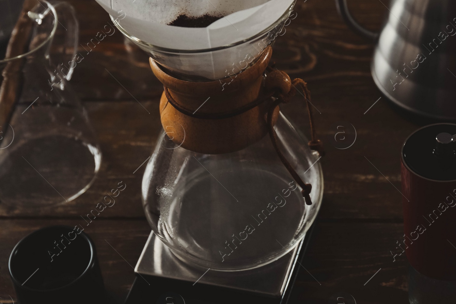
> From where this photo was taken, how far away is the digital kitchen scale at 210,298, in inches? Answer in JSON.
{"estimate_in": 31.3}
